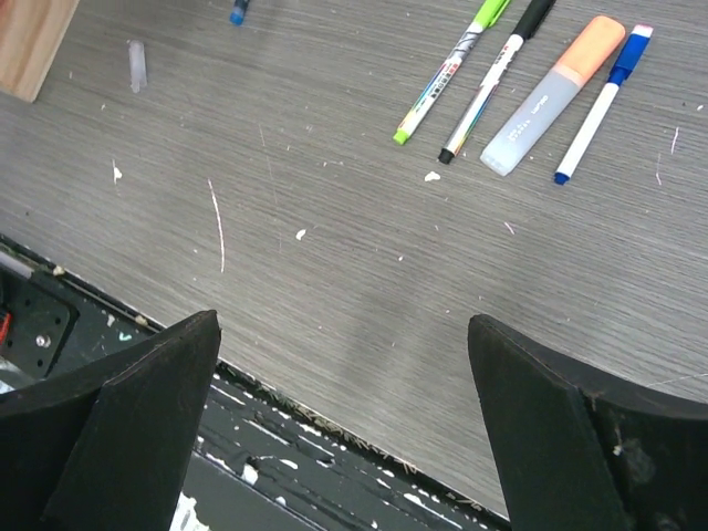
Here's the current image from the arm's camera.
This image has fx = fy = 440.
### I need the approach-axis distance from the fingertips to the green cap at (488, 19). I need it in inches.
Looking down the gripper's axis, the fingertips are behind the green cap at (488, 19) by 9.9 inches.

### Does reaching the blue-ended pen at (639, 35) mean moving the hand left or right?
Compared with the jaws, the blue-ended pen at (639, 35) is off to the right.

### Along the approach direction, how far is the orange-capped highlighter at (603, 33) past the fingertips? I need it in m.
Measured along the approach axis, the fingertips are short of the orange-capped highlighter at (603, 33) by 0.210 metres.

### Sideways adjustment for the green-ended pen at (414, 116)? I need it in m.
To be in line with the green-ended pen at (414, 116), the fingertips should slide 0.049 metres to the right.

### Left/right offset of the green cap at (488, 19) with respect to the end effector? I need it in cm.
Lining my fingers up with the green cap at (488, 19) takes a sideways move of 10.2 centimetres to the right.

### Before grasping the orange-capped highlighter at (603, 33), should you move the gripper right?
yes

